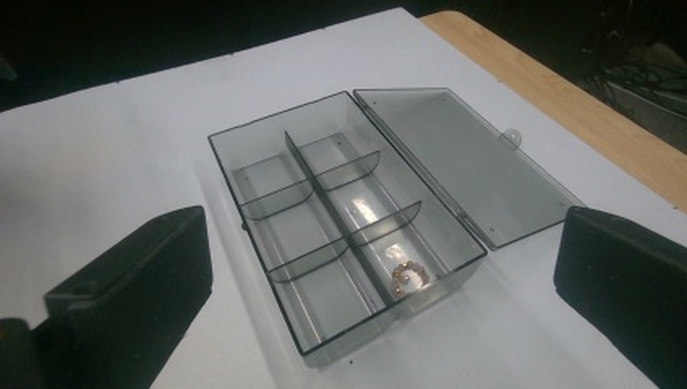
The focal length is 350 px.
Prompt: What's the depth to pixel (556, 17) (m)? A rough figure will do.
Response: 1.35

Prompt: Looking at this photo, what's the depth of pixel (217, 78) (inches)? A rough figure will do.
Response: 16

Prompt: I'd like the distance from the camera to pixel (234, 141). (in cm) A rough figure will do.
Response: 29

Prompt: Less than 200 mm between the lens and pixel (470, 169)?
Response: Nope.

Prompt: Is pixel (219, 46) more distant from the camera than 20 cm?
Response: Yep.

